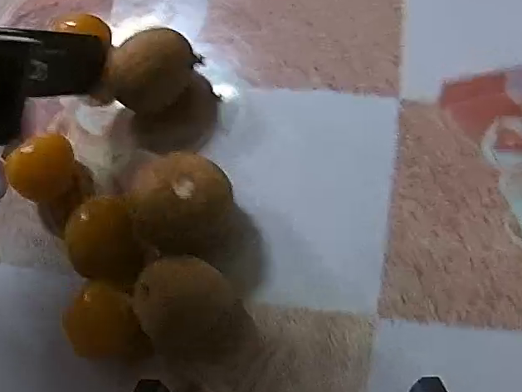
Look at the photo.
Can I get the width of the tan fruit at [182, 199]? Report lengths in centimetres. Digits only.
2.5

